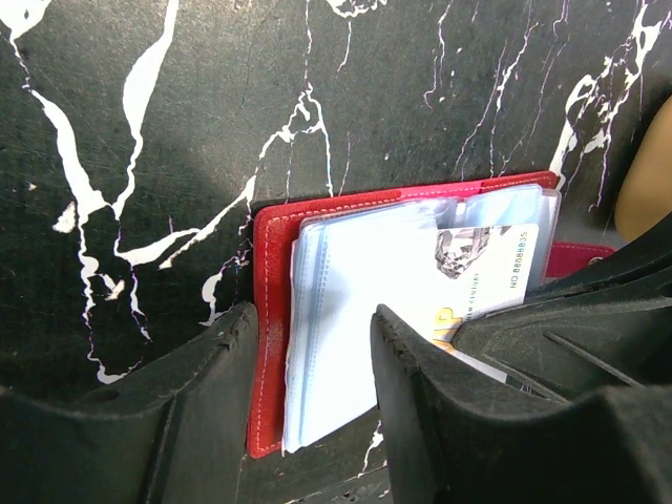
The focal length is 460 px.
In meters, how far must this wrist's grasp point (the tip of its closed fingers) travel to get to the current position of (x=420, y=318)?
0.055

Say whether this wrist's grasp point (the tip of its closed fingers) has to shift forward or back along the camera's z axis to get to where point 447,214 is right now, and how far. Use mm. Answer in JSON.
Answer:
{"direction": "forward", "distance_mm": 29}

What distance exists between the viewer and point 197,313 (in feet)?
0.452

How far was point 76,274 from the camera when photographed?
11.2 cm

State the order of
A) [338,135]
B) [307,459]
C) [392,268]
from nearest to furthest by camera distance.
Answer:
[338,135]
[392,268]
[307,459]

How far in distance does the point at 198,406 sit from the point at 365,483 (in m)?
0.201

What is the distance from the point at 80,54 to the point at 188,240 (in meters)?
0.052

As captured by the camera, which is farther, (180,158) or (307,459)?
(307,459)

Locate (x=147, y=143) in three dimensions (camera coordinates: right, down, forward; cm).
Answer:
(-4.6, -2.7, 11.0)

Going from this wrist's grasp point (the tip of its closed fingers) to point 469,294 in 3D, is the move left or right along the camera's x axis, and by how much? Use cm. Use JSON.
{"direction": "right", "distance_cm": 6.2}

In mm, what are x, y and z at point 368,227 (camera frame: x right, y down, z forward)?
(10, -8, 151)

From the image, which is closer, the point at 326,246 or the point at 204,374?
the point at 204,374

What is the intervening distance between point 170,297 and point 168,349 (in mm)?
18

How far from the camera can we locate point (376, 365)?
0.126 metres

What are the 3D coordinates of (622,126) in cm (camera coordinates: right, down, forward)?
(15.4, -6.7, 24.8)

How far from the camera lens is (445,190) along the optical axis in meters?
0.179

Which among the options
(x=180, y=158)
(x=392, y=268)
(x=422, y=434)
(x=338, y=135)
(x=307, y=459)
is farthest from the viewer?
(x=307, y=459)

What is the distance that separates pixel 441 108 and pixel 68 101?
0.119m

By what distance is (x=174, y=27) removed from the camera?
10.3cm

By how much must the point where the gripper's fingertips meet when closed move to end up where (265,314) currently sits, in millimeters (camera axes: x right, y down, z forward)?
(-16, 2, 2)

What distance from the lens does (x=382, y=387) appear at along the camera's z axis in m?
0.114

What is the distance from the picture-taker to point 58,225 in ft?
0.344

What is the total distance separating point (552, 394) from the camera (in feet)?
0.625

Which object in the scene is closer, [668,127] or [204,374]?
[204,374]

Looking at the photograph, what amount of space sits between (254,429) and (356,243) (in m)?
0.082

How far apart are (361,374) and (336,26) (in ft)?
0.402

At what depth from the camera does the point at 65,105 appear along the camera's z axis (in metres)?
0.096
